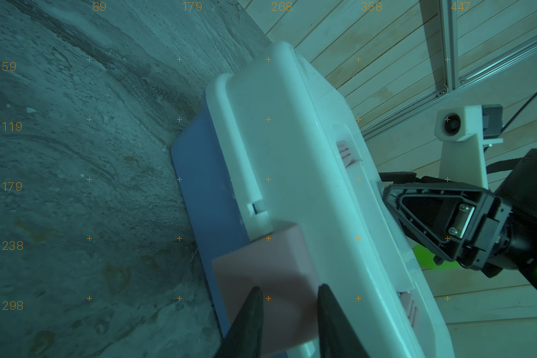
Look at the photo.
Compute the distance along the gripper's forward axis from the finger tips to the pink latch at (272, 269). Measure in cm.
about 1 cm

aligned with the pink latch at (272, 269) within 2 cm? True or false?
true

